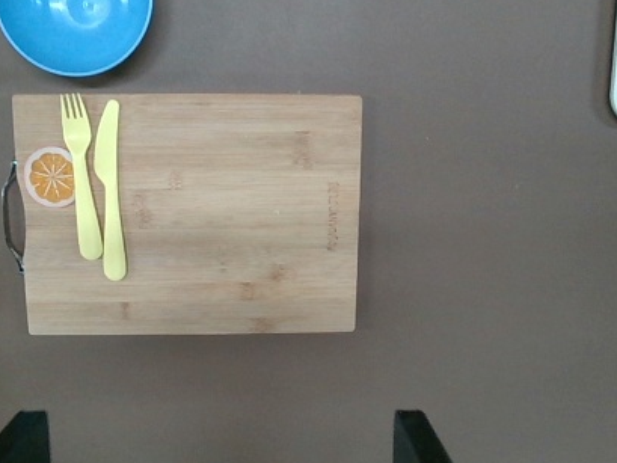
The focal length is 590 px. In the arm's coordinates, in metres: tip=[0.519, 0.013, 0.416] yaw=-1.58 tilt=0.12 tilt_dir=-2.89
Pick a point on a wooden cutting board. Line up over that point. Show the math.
Wooden cutting board: at (240, 184)
Going straight down, the gripper lands at: (236, 181)
Gap right in the picture ≈ 0.004 m
Gap up in the picture ≈ -0.003 m
Picture right, in the arm's axes = (cos(yaw), sin(yaw)) = (cos(-1.58), sin(-1.58)) = (-0.009, -1.000)
Picture up, in the arm's axes = (-sin(yaw), cos(yaw)) = (1.000, -0.009)
Move = gap right × picture right + gap up × picture up = 0.004 × (-0.009, -1.000) + (-0.003) × (1.000, -0.009) = (-0.003, -0.004) m
New position = tip + move = (0.519, 0.013) + (-0.003, -0.004) = (0.516, 0.009) m
Distance to move = √((-0.003)² + (-0.004)²) = 0.005 m
Lined up before the move (within 0.02 m)? 0.005 < 0.02, so yes
